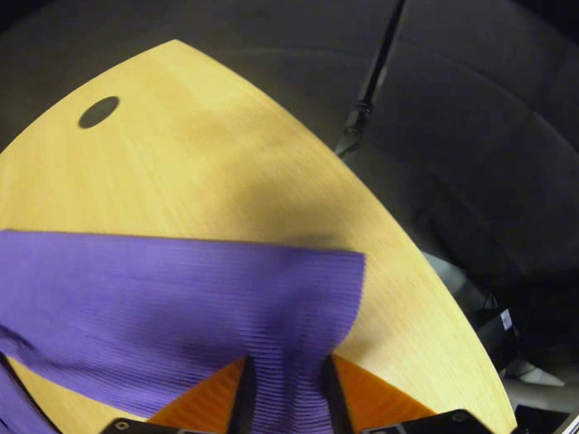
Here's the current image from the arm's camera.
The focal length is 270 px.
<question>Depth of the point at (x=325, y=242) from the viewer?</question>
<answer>149 millimeters.</answer>
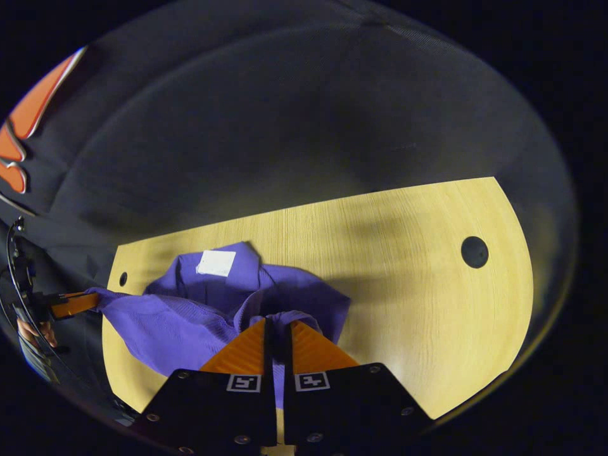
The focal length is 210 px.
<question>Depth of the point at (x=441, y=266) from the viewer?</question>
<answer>242 millimeters.</answer>
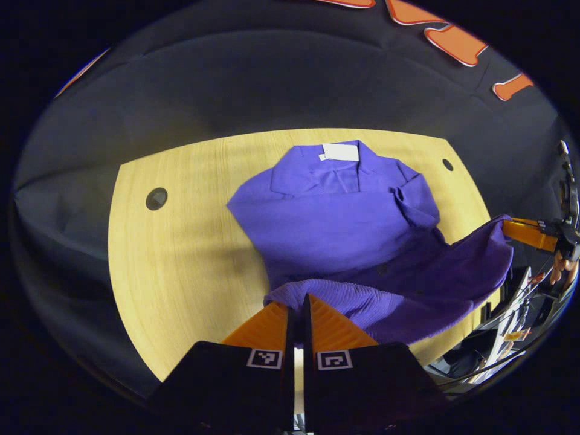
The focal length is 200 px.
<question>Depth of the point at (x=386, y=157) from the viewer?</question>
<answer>448 millimeters.</answer>
